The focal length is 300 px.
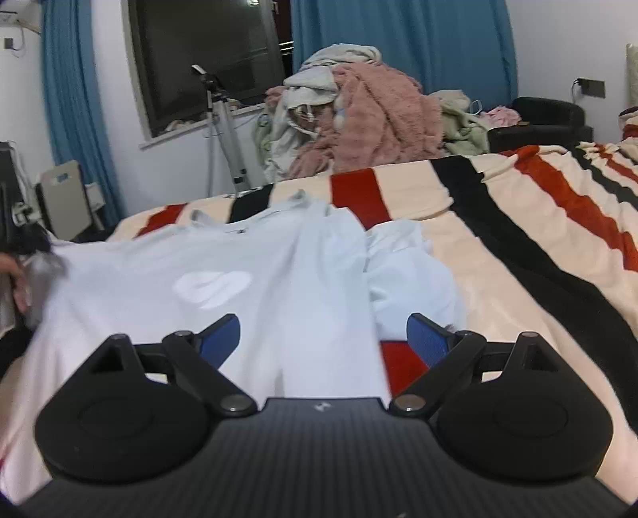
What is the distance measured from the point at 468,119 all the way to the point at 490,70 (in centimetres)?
68.3

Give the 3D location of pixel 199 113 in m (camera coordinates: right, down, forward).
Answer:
(-0.742, -0.806, 1.526)

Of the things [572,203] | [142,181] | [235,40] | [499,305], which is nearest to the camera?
[499,305]

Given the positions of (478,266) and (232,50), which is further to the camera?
(232,50)

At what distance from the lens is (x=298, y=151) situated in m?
1.150

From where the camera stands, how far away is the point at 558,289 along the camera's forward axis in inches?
9.47

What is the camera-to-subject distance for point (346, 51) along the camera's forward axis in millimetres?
1078

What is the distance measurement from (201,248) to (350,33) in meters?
1.437

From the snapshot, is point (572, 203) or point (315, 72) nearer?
point (572, 203)

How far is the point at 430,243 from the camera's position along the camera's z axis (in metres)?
0.361

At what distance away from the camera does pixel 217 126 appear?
50.16 inches

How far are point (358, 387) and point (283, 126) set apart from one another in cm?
112.0

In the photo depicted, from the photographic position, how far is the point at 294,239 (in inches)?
15.86

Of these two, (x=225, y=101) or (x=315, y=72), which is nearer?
(x=315, y=72)

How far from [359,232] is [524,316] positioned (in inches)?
8.40

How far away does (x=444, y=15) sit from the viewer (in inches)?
46.58

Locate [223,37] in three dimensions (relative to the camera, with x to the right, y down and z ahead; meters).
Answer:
(-0.588, -1.236, 1.337)

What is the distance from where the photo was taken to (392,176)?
21.50 inches

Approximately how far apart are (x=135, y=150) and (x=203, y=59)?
0.692 metres

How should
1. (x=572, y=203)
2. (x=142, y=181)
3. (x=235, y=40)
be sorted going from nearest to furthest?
(x=572, y=203) → (x=235, y=40) → (x=142, y=181)

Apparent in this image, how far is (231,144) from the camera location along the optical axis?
1307 millimetres

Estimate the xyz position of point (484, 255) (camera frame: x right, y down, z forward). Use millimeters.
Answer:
(198, 9, 328)

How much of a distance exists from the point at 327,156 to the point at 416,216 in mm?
774
